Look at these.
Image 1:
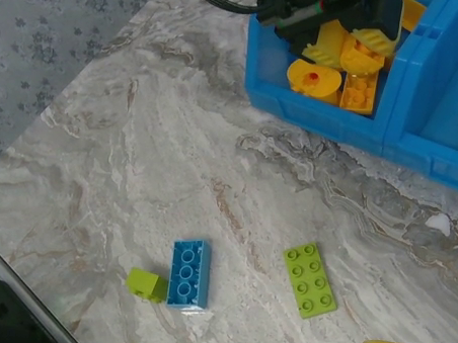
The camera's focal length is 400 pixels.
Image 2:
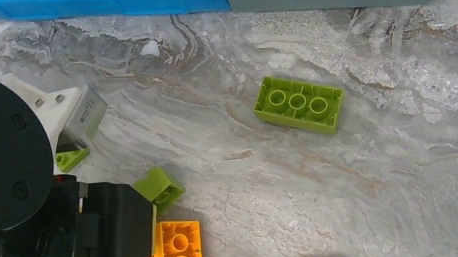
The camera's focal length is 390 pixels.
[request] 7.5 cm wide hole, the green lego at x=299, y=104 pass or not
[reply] yep
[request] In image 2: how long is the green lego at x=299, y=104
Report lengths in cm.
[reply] around 6.4 cm
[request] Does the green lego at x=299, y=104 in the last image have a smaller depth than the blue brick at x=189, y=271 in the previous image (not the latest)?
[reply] yep
